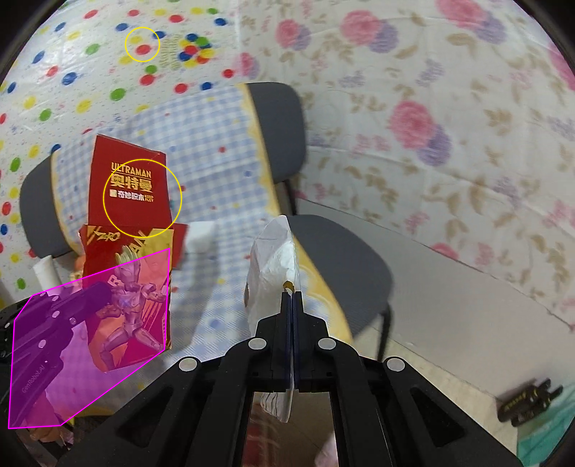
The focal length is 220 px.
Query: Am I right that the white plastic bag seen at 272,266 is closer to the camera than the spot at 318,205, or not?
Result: yes
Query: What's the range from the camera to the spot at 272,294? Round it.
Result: approx. 14 centimeters
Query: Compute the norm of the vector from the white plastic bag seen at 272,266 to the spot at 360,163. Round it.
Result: approx. 47 centimeters
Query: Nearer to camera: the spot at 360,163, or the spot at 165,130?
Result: the spot at 165,130
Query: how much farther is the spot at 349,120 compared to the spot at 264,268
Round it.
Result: approx. 33 centimeters
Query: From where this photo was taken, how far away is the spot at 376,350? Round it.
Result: approx. 67 centimeters
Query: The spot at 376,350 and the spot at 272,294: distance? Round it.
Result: approx. 69 centimeters
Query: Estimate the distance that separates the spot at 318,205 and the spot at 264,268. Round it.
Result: approx. 58 centimeters
